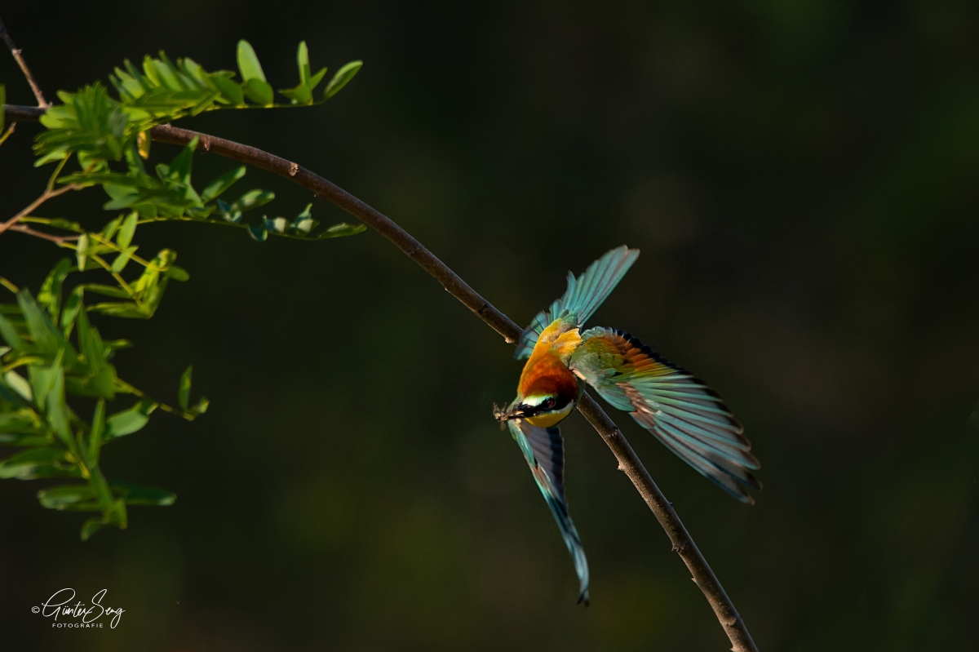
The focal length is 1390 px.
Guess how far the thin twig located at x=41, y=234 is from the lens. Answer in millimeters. 851
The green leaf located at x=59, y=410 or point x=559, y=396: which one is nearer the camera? green leaf located at x=59, y=410
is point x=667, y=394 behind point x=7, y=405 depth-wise Yes.
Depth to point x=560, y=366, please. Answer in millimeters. 1164
